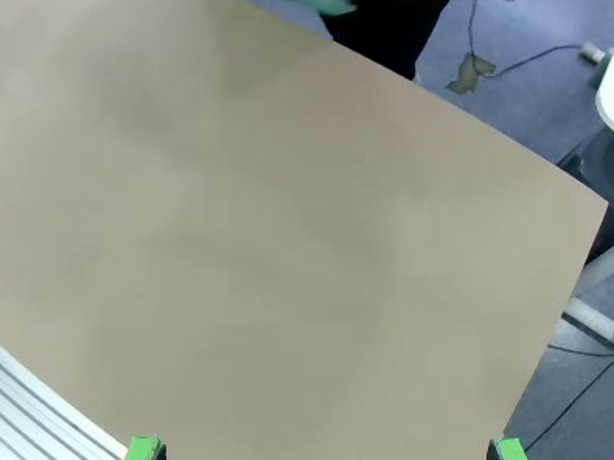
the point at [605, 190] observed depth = 1.23 metres
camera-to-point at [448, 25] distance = 1.94 metres
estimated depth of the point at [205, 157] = 0.72 metres
